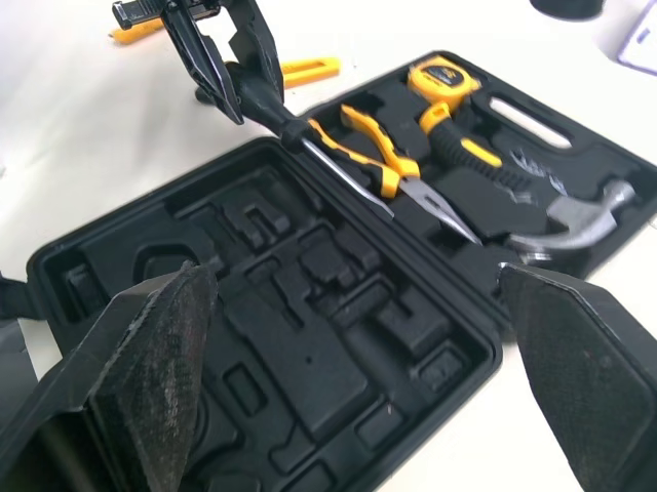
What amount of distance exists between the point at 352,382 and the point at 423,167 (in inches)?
6.79

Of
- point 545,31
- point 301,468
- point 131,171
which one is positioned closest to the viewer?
point 301,468

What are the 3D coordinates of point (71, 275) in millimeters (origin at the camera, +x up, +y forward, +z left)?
(-18, 261, 170)

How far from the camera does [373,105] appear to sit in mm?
341

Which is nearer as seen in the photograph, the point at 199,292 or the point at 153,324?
the point at 153,324

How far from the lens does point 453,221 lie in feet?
0.876

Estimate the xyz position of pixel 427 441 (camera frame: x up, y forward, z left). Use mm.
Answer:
(-92, 189, -46)

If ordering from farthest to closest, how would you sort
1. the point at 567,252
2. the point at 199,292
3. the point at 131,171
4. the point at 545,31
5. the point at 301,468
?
the point at 545,31
the point at 131,171
the point at 567,252
the point at 301,468
the point at 199,292

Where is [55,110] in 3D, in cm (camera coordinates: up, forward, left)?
(13.1, 37.9, 26.2)

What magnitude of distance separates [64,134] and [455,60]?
1.182ft

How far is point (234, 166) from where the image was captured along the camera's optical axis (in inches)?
11.87

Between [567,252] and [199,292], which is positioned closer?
[199,292]

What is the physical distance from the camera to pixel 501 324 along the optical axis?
222 mm

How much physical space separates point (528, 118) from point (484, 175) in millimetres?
91

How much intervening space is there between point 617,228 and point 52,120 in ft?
1.543

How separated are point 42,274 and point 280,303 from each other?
0.482 ft

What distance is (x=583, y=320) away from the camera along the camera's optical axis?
0.067 meters

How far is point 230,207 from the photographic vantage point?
0.929ft

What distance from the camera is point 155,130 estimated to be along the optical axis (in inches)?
14.09

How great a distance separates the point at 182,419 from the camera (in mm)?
74

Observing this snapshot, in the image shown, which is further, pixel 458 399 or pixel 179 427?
pixel 458 399

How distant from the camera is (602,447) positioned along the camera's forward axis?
64mm

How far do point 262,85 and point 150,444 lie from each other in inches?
9.50
